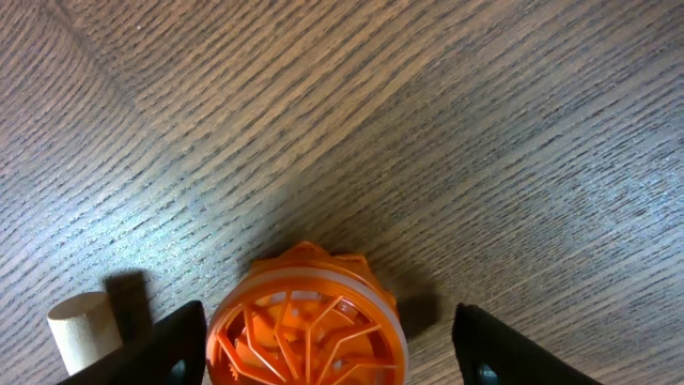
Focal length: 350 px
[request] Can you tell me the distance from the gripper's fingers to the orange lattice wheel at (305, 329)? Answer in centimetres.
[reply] 1.4 cm
